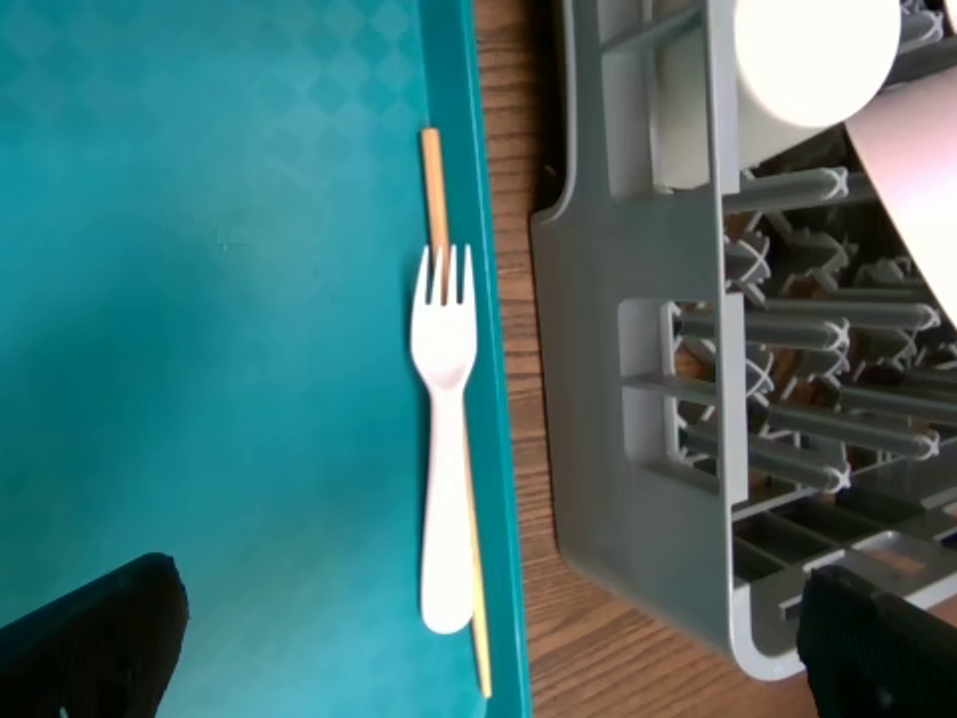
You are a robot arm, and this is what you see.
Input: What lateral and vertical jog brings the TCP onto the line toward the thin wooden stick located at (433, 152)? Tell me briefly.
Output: Approximately 23 mm to the left and 35 mm up.
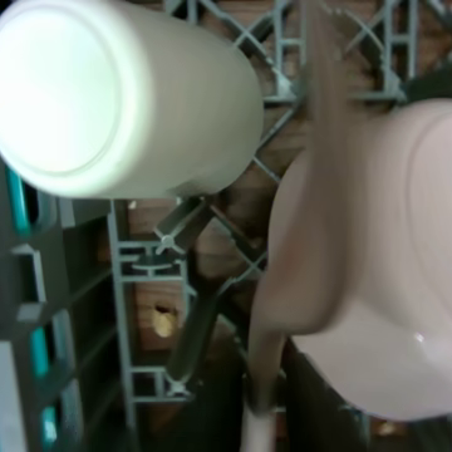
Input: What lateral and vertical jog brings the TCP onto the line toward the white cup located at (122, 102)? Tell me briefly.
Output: Approximately 37 mm to the left and 56 mm up.
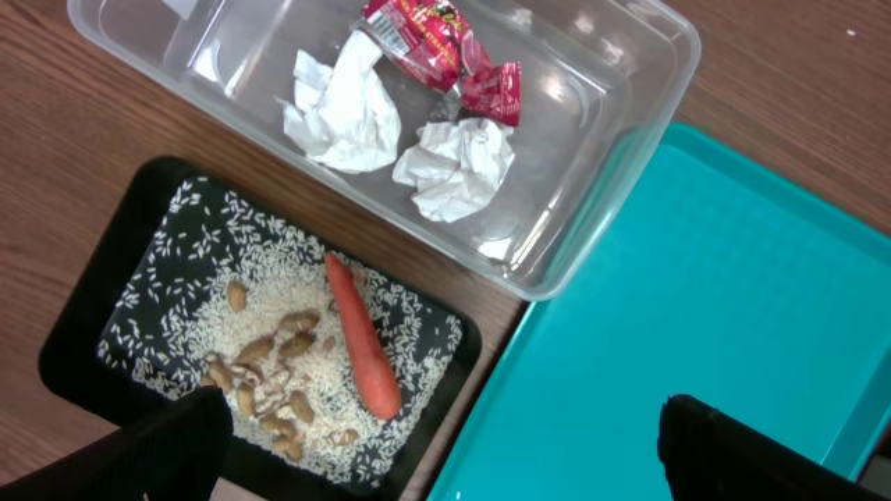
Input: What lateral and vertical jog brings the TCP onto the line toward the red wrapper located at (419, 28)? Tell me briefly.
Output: Approximately 20 mm to the left and 74 mm up.
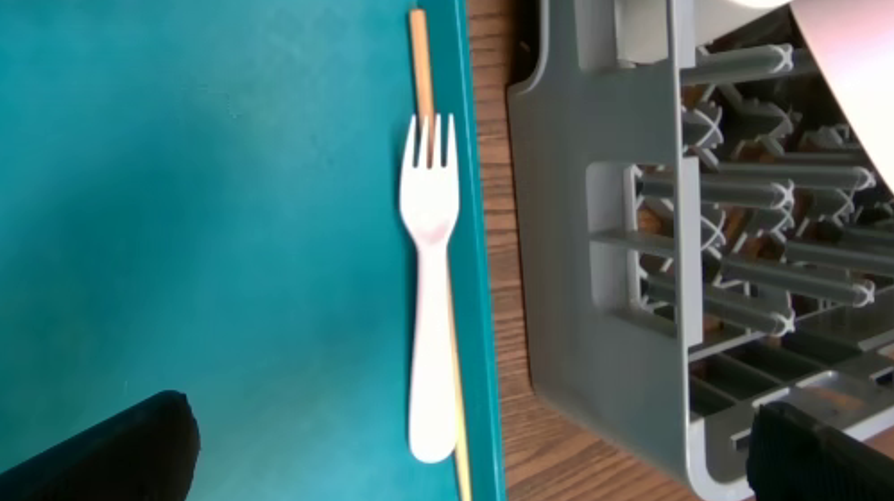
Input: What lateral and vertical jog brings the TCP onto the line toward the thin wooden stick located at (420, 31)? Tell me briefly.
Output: Approximately 23 mm to the left and 35 mm up.
